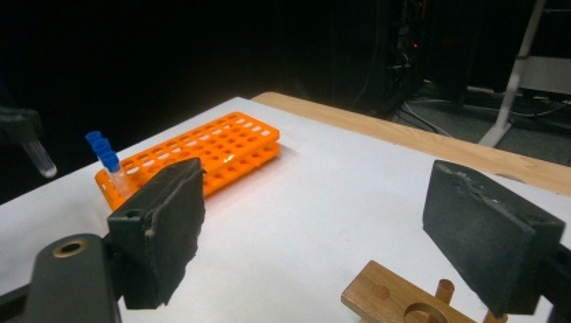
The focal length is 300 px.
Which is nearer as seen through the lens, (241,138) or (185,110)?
(241,138)

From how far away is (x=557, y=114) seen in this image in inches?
64.81

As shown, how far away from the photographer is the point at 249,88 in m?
1.629

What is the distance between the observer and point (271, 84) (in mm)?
1807

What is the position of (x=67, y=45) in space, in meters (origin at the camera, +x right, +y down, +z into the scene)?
(-0.618, -0.329, 0.835)

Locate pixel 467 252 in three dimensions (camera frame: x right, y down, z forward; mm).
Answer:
(47, 24, 77)

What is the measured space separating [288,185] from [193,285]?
17.6 centimetres

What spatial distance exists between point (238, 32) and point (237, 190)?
4.105 feet

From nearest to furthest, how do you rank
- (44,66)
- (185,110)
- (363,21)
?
(44,66) < (185,110) < (363,21)

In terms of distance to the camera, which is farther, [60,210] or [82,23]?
[82,23]

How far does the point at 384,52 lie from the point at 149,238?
1.663m

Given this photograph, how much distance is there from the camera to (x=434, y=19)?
182.9 centimetres

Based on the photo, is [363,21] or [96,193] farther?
[363,21]

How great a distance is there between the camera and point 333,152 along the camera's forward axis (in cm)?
47.0

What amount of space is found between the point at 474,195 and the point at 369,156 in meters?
0.385

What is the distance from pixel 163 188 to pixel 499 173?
0.473 m

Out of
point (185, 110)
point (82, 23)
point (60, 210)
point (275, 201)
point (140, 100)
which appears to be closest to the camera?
point (275, 201)

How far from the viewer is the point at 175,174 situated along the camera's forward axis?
0.082 meters

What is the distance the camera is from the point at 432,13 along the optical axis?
1861 millimetres

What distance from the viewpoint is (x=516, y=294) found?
0.065m

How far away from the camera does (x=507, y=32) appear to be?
1.693 meters

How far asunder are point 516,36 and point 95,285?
2.230 meters

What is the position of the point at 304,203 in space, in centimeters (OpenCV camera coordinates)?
(2.5, 5.4, 38.2)
